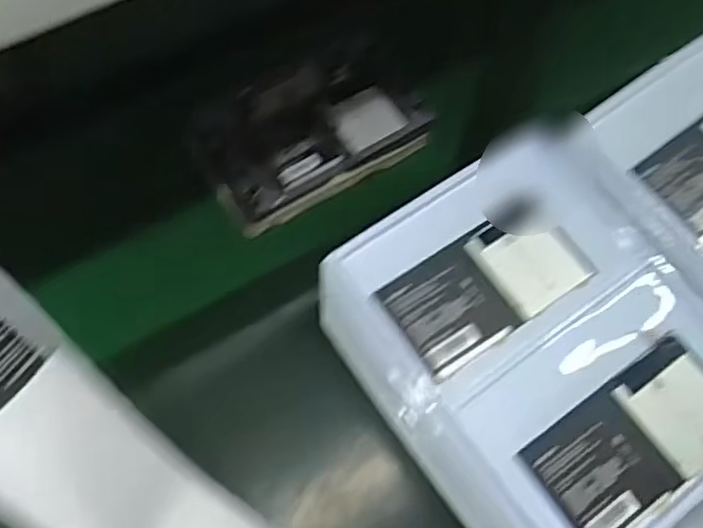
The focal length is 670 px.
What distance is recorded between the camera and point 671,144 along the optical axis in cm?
60.1

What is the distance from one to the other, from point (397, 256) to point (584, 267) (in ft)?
0.528

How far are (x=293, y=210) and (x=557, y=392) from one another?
1.154 feet

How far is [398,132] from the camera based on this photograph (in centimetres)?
77.0

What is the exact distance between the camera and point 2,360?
0.357 metres

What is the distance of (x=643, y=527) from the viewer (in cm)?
47.9

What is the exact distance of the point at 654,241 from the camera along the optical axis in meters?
0.563

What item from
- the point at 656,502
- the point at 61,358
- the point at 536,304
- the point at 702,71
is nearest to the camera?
the point at 61,358

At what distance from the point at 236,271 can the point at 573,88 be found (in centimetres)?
84.4

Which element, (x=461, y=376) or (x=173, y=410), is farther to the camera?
(x=173, y=410)

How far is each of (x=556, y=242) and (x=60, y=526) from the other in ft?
1.425

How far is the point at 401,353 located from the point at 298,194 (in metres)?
0.268

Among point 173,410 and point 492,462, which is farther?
point 173,410

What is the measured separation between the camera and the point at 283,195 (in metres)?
0.741

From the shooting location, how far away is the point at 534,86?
1.351m

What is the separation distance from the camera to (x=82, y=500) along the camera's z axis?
0.403 metres

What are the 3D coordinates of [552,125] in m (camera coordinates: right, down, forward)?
(0.187, -0.129, 0.622)

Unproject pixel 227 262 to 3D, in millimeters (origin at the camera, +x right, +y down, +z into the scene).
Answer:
(-139, -2, 749)

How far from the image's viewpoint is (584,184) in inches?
23.89

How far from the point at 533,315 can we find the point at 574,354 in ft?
0.146

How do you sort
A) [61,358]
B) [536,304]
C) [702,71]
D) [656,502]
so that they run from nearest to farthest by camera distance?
[61,358] → [656,502] → [536,304] → [702,71]

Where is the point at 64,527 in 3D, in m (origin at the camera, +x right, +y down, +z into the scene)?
(-0.172, 0.158, 0.401)

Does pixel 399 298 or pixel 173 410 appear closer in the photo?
pixel 399 298
